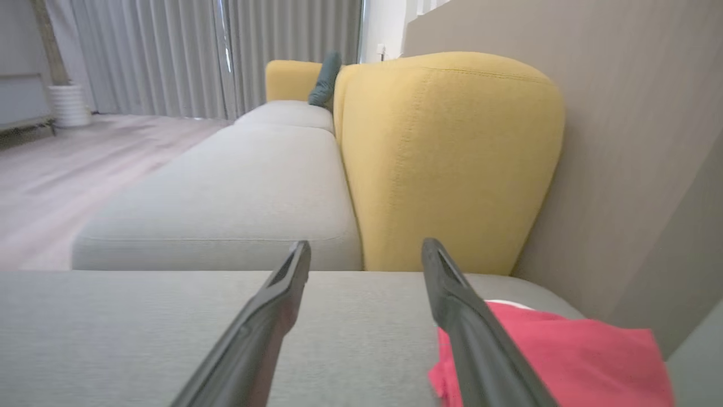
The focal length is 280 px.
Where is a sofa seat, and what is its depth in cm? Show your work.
Position in the image: (249, 194)
Edges: (118, 195), (348, 195)
Size in the image = 348 - 118 = 230 px
Physical size: about 53.8 cm
Depth = focal length * physical size / size in the image = 280 * 53.8 / 230 = 65.5 cm
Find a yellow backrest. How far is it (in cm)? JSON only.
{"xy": [450, 125], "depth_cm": 41.6}
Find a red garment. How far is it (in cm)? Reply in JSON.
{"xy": [596, 360], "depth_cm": 22.4}
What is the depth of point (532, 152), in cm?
44.6
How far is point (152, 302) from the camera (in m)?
0.320
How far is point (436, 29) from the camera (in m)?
1.071
